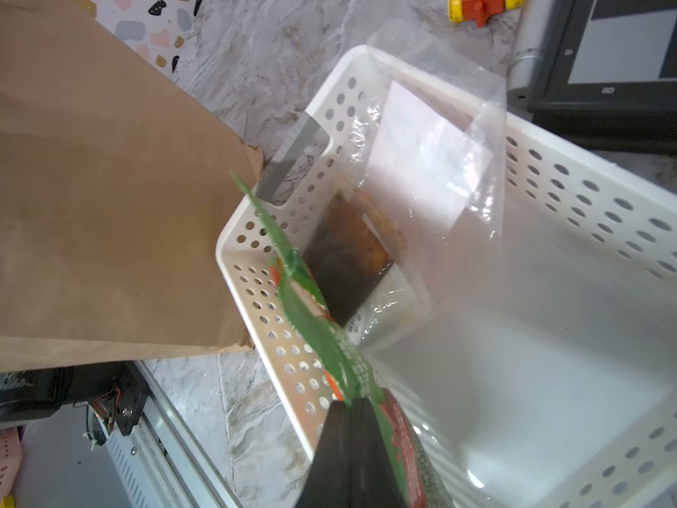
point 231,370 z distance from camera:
13.4 inches
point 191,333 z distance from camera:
10.6 inches
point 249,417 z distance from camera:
12.2 inches
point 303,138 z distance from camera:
9.5 inches
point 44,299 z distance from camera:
7.4 inches
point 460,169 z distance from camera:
6.2 inches
